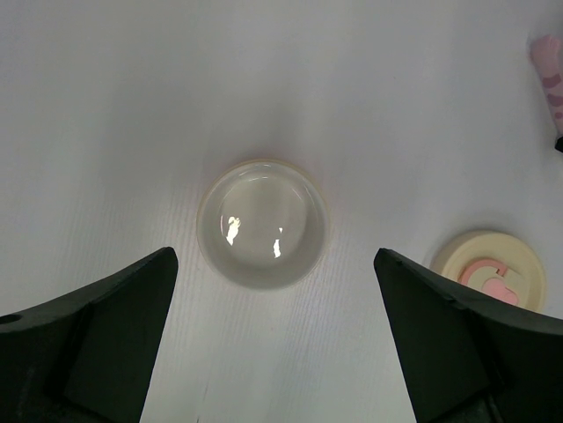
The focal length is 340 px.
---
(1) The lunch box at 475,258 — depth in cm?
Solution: approx. 34.2 cm
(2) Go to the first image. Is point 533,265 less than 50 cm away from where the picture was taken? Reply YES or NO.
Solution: YES
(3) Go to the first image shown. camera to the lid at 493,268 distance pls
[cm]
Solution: approx. 34.1 cm
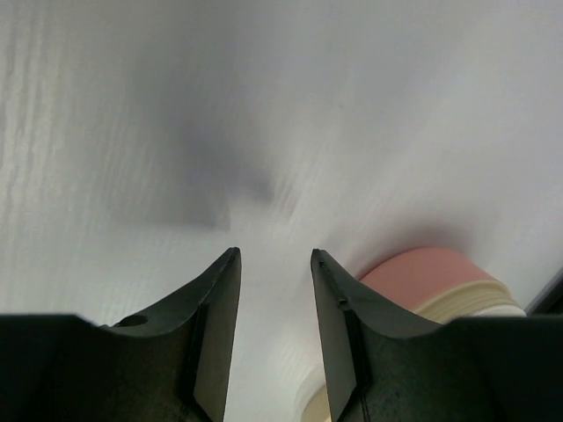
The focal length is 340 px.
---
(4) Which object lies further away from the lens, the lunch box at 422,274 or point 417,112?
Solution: the lunch box at 422,274
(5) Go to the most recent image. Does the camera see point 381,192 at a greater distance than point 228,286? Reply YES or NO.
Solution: YES
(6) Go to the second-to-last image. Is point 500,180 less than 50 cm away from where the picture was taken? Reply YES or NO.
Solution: YES
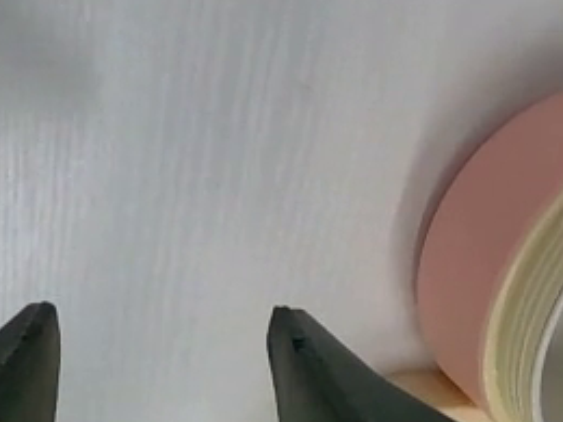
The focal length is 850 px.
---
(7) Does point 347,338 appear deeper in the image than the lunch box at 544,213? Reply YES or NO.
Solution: YES
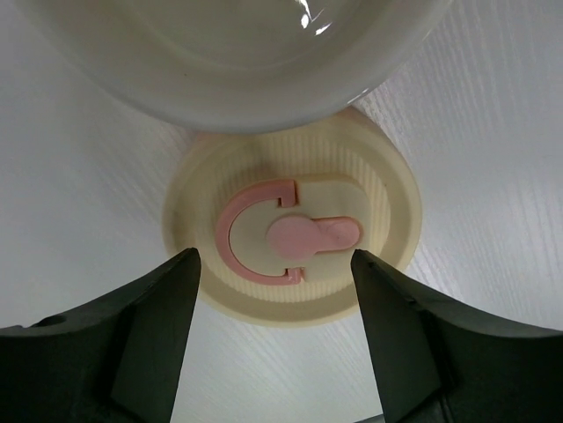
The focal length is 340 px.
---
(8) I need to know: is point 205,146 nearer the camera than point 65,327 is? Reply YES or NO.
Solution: NO
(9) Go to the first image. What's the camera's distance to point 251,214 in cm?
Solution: approx. 33.1 cm
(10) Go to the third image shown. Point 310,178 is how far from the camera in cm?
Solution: approx. 24.2 cm
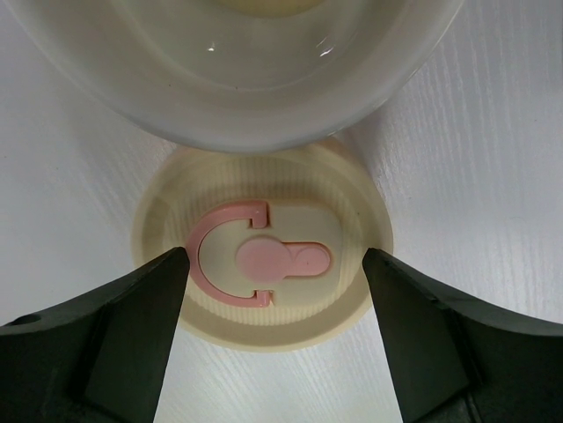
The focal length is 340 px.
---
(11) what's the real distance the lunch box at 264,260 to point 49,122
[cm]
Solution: approx. 10.7 cm
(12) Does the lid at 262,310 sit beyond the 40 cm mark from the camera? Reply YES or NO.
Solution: NO
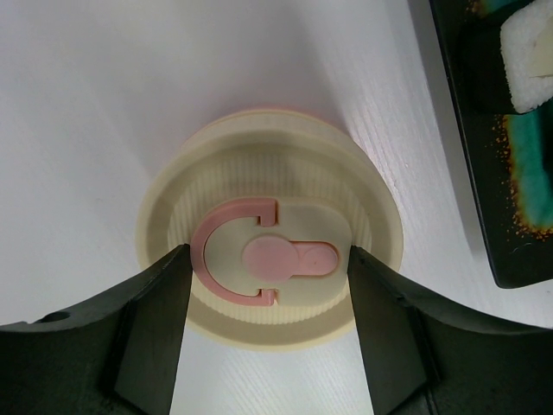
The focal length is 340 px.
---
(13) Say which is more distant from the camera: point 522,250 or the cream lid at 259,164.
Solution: point 522,250
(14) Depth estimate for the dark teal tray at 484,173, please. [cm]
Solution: approx. 17.0 cm
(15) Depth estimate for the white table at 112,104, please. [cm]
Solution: approx. 18.5 cm
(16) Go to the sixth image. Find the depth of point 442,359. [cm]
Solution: approx. 6.3 cm
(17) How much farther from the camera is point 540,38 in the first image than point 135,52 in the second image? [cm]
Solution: 24.2 cm
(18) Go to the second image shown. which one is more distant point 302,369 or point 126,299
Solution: point 302,369
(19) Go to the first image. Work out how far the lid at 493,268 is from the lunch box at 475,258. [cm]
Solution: approx. 2.1 cm
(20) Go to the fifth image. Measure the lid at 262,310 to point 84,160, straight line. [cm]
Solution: approx. 10.7 cm
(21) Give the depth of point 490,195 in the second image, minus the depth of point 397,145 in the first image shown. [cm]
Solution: -12.7 cm
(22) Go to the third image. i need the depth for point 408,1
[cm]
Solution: approx. 23.3 cm
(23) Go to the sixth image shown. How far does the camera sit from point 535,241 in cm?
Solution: approx. 18.8 cm
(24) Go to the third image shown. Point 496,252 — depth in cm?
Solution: approx. 24.3 cm
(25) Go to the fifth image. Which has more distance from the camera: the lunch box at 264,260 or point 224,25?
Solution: the lunch box at 264,260
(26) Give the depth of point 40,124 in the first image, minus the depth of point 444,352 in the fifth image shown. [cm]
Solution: 23.7 cm
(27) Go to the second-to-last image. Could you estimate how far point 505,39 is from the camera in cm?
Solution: approx. 12.8 cm
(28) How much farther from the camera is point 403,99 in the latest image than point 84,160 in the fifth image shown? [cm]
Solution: 3.0 cm
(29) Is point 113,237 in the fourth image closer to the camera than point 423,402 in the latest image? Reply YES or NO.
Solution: NO
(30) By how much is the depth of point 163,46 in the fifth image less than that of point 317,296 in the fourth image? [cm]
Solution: 6.1 cm
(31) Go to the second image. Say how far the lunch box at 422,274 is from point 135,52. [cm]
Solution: approx. 17.3 cm
